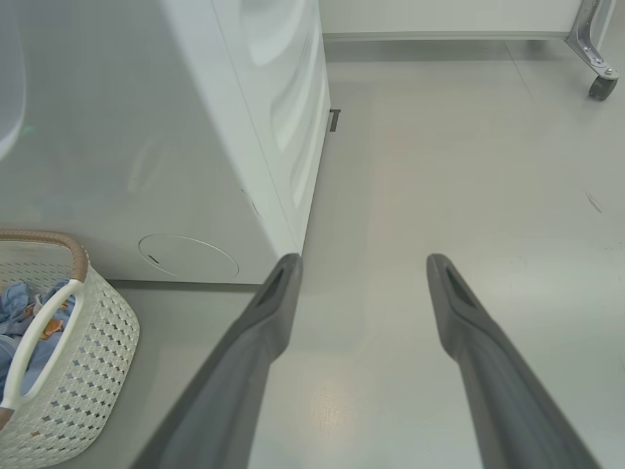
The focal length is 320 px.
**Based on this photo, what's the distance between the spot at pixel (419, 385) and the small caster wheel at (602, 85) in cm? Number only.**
75

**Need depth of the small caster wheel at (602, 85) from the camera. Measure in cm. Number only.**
60

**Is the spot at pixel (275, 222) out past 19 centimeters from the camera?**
Yes.

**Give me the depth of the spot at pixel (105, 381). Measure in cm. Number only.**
36

